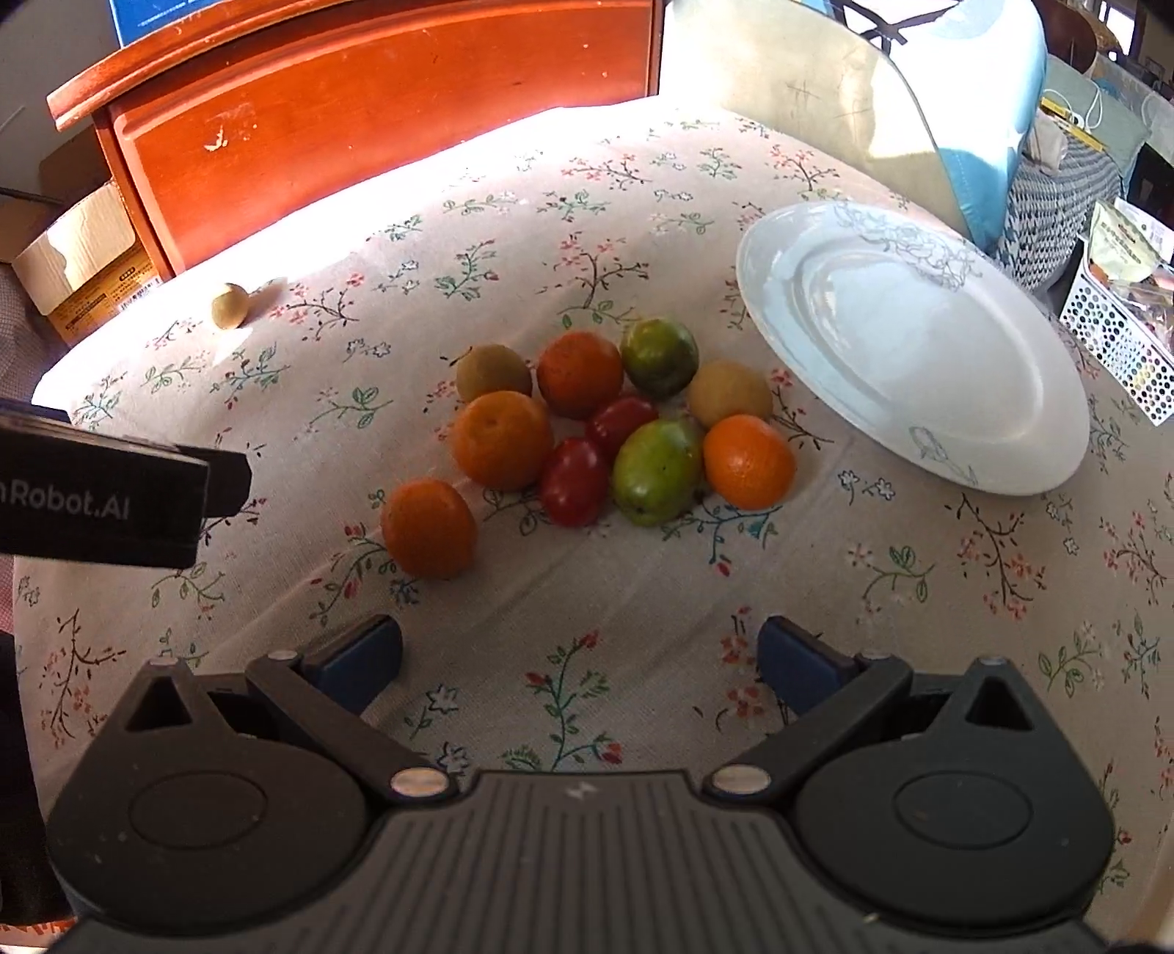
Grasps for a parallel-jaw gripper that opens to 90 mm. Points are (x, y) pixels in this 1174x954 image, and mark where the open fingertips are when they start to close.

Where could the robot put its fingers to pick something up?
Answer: [[370, 539], [506, 537]]

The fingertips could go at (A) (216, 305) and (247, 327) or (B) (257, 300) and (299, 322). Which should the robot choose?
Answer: A

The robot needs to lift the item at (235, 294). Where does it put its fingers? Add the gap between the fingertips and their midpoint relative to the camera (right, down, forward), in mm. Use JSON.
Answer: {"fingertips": [[201, 342], [265, 288]], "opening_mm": 47, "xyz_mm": [-183, -94, 237]}

